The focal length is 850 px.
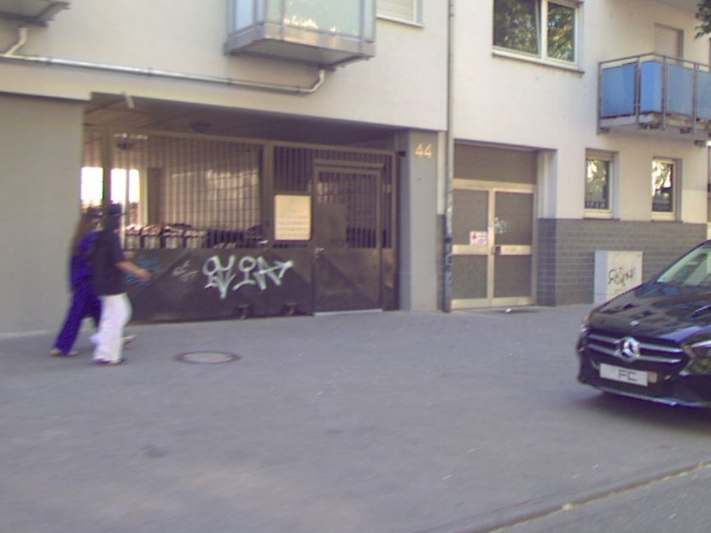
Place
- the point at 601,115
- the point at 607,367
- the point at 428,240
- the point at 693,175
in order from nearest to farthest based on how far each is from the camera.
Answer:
the point at 607,367 < the point at 428,240 < the point at 601,115 < the point at 693,175

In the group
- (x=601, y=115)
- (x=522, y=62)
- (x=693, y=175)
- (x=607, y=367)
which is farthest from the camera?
(x=693, y=175)

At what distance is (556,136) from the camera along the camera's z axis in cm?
1593

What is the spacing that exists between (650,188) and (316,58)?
868 cm

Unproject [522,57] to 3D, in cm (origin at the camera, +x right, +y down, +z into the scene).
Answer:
(311, -371, 1537)

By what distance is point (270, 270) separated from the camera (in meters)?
12.9

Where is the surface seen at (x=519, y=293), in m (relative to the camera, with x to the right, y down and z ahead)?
(3.15, 0.50, 16.06)

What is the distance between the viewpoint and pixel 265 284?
1285 centimetres

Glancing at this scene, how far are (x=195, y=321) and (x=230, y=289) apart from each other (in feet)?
2.54

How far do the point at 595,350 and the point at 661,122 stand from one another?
32.9 ft

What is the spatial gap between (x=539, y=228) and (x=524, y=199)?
64cm

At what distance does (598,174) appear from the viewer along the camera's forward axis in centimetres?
2076

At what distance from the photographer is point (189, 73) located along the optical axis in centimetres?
1138

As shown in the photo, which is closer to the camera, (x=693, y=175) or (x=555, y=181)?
(x=555, y=181)

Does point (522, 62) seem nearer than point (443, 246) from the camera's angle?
No

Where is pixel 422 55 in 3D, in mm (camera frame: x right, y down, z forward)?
(1116, -3338, 13778)

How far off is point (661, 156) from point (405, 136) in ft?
23.0

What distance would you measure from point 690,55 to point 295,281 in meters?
10.9

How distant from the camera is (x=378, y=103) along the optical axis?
13309mm

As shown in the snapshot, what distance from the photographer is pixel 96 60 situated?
426 inches

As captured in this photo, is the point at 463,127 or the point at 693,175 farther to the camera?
the point at 693,175

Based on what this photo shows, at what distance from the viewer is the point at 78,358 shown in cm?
923

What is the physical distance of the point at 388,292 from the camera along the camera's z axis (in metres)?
14.1
